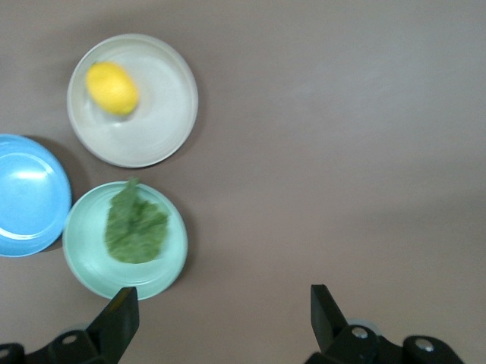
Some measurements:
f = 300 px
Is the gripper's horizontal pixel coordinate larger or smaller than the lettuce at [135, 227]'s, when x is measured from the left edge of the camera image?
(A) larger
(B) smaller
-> A
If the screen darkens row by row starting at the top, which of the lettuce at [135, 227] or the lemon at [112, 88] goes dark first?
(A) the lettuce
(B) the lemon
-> B
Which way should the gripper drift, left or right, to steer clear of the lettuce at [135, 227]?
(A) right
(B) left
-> A
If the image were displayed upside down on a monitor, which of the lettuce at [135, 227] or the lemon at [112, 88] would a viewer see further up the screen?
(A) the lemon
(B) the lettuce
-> B
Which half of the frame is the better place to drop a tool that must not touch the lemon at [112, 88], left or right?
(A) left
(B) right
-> B
